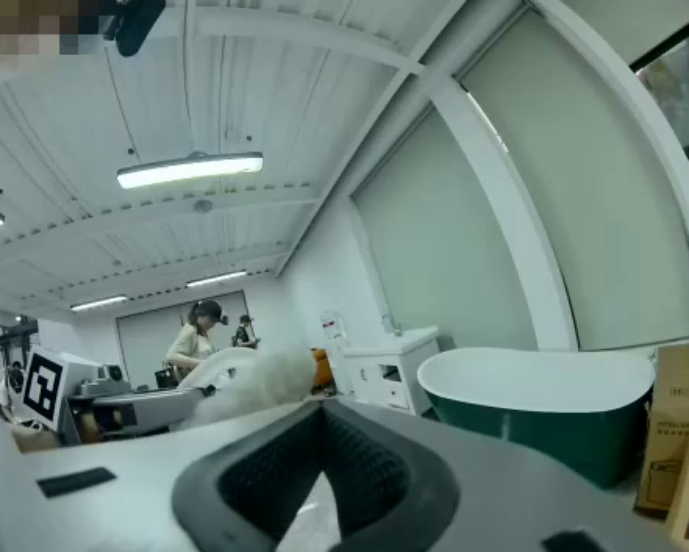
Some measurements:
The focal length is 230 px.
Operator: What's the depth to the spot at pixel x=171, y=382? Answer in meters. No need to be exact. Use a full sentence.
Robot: The estimated depth of the spot at pixel x=171, y=382 from the camera is 3.6 meters.
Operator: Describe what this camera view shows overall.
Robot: A wide, distorted view shows a bright room with a white corrugated ceiling, strip lights and large pale window coverings. A green and white freestanding bathtub and a white cabinet stand on the right, while people wearing dark caps are in the background on the left. The dark, textured fingers of a gripper are in the foreground at the bottom.
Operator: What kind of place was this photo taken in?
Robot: A bright indoor room like a workshop or showroom
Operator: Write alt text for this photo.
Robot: A gripper's fisheye view of a white room with a green bathtub, a white cabinet and people in caps in the background.
